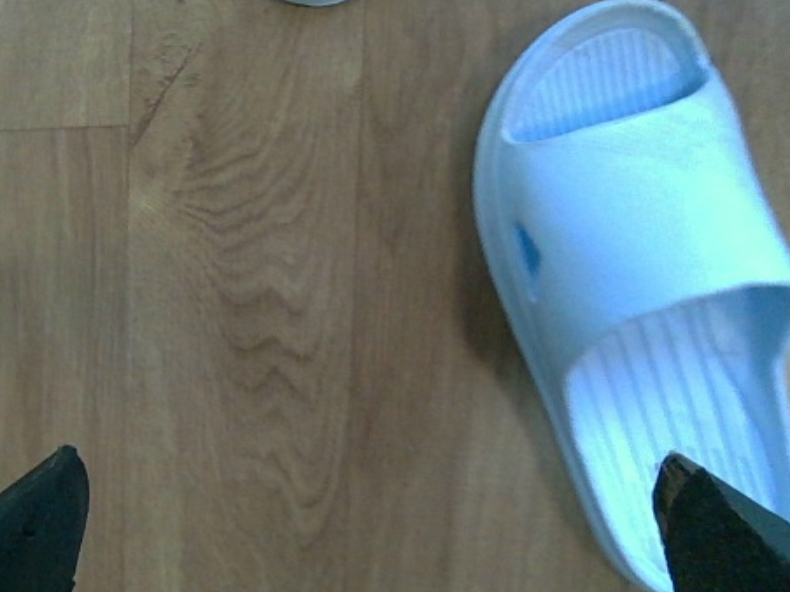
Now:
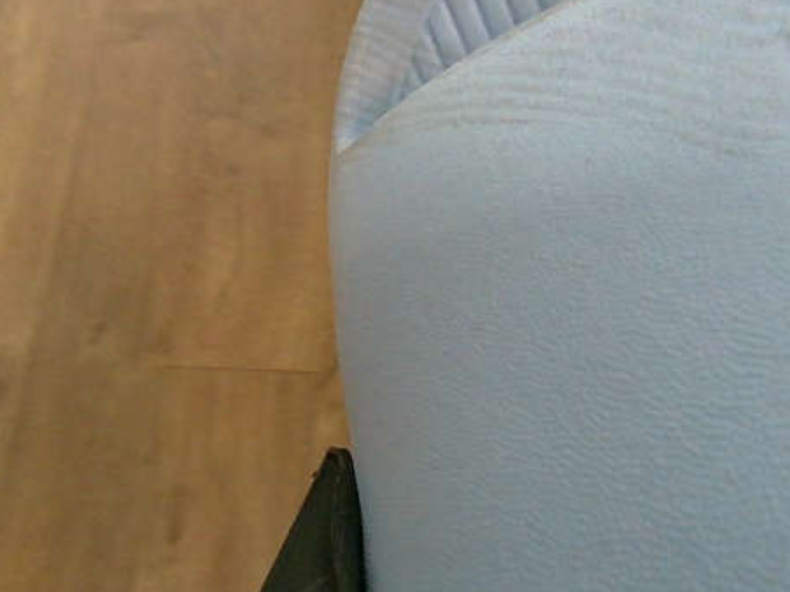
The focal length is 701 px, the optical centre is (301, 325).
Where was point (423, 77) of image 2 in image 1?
moved
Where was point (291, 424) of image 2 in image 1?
[92, 200]
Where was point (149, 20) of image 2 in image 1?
out of view
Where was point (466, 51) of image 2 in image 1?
moved
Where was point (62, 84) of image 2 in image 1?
out of view
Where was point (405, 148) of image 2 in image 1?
moved
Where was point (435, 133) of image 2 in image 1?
moved
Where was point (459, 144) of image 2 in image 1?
moved
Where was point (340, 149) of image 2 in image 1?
moved
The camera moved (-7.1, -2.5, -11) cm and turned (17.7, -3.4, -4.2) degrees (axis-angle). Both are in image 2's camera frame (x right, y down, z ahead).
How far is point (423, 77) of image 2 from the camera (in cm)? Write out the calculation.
Match in image 1: it moved, so can't triangulate
Depth ~ 8.4 cm
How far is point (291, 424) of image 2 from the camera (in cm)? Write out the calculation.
Match in image 1: (92, 200)
Lens distortion: small
Corrected for the turn = (92, 200) rotated by (-17.7, 3.4, 4.2) degrees = (140, 405)
Parallax in x = 140 - 291 = -151 px
Pixels from centre = 140 - 301 = -161 px
Depth = (focal length * move right - pixels from centre * move ahead) / parallax = (701 * (-7.1) - (-161) * (-11)) / (-151) = (-4977.1 - 1771) / (-151) = -6748.1 / (-151) = 44.7 cm
